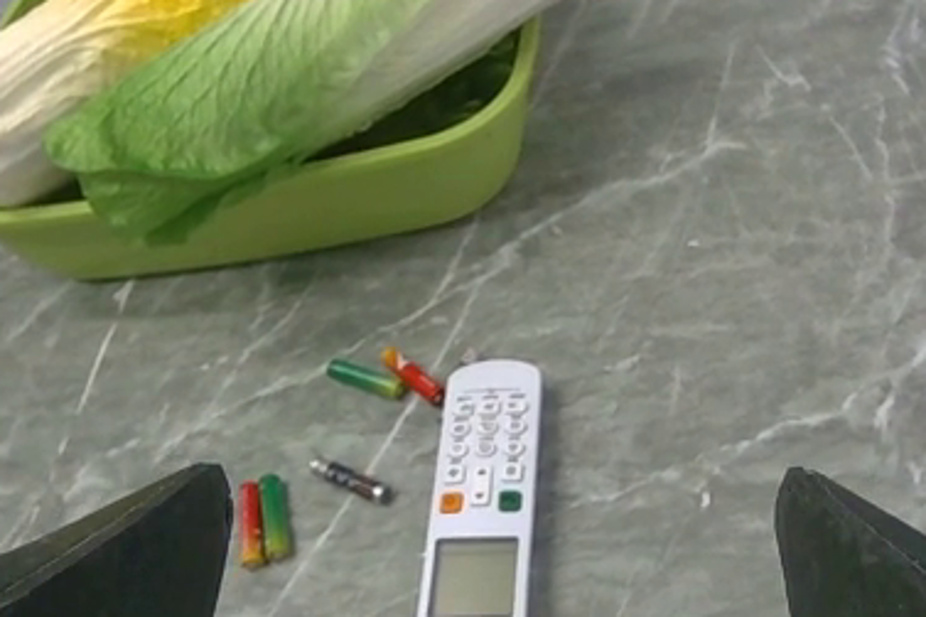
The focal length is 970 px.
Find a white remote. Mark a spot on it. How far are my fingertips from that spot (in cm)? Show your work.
Where the fingertips would meet: pixel (496, 491), depth: about 14.9 cm
White remote: pixel (472, 615), depth: about 39.6 cm
Ahead = object depth - fingertip depth = 39.6 - 14.9 = 24.7 cm
Right of the fingertips: about -1.9 cm
Down from the fingertips: about 8.2 cm
Straight-line distance = sqrt(ahead^2 + right^2 + down^2) = sqrt(24.7^2 + (-1.9)^2 + 8.2^2) = 26.1 cm
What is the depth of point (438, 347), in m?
0.51
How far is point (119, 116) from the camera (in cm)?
43.6
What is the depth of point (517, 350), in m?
0.50
